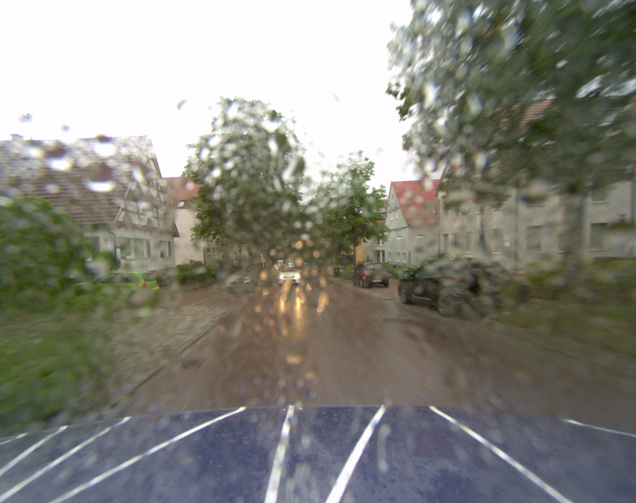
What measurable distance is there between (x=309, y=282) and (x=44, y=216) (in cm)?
1728

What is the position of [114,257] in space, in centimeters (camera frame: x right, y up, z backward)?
(-1148, -34, -1428)

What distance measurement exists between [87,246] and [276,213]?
1148 centimetres

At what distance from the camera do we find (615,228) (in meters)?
17.6

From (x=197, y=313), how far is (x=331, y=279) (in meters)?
17.7

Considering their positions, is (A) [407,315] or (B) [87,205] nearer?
(A) [407,315]

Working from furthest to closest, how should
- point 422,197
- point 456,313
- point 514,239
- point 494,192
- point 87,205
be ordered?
point 422,197 > point 514,239 > point 87,205 > point 456,313 > point 494,192

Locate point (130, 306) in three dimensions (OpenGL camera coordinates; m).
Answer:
(-7.63, -2.23, -10.26)

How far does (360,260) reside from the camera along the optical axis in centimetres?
5557

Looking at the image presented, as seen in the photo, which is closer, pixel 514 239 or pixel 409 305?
pixel 409 305

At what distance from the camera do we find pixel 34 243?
8298 millimetres

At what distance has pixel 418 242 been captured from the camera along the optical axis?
1208 inches

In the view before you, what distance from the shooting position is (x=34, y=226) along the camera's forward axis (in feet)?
27.5

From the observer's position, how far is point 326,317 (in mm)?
8406

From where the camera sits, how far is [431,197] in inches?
1295

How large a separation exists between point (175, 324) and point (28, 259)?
220 inches

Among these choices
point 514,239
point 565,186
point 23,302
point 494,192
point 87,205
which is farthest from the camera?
point 514,239

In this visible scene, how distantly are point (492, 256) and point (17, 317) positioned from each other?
2362 cm

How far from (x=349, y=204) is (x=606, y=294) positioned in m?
14.6

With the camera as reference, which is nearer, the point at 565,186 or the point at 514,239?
the point at 565,186

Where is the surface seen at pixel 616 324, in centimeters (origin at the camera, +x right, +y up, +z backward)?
(473, -118, -480)

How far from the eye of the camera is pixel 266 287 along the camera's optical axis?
780 inches

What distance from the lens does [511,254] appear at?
1725cm
